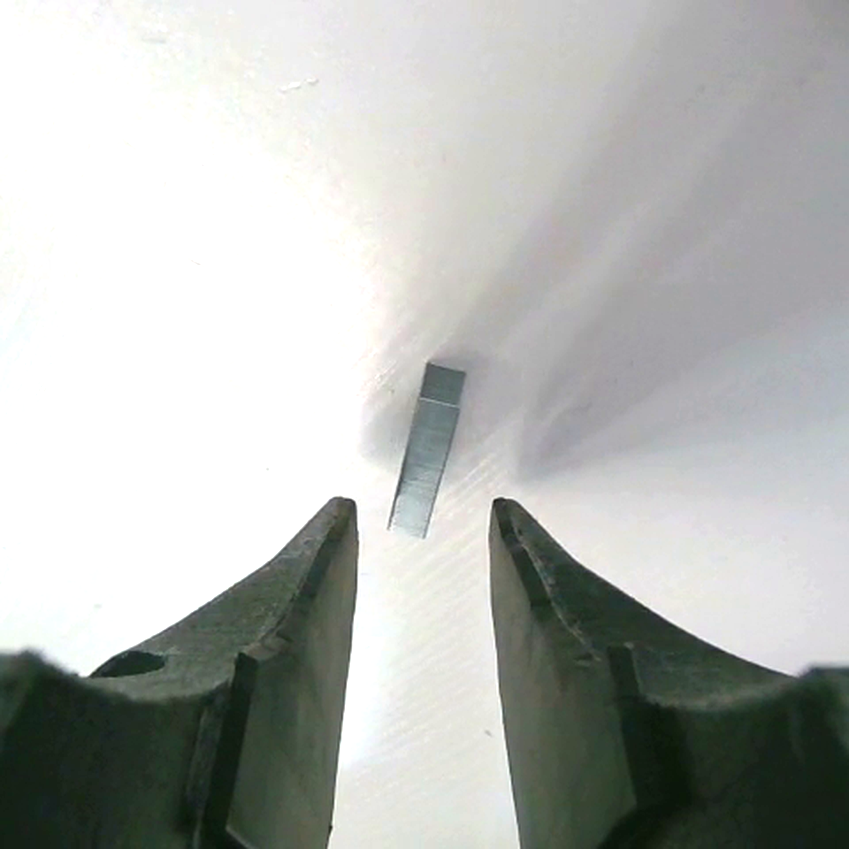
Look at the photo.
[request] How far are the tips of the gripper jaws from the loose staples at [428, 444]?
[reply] 0.013m
